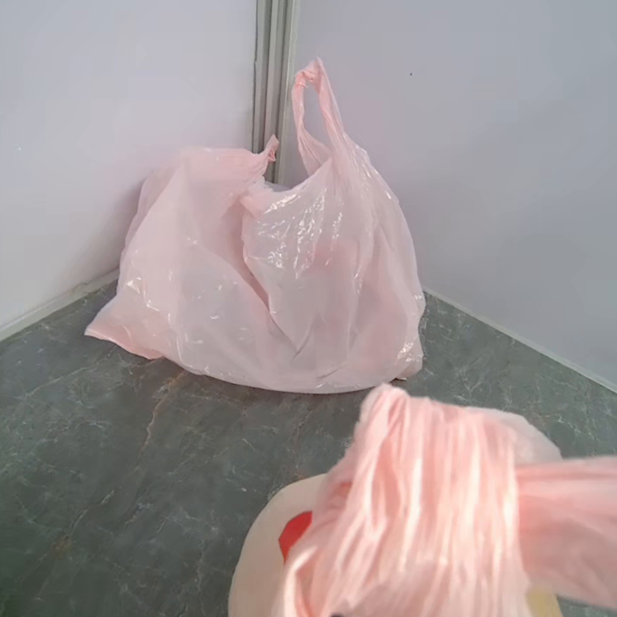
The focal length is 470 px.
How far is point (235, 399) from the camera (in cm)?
44.4
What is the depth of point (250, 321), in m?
0.44
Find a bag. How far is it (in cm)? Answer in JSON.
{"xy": [267, 288], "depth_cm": 48.1}
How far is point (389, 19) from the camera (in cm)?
52.3
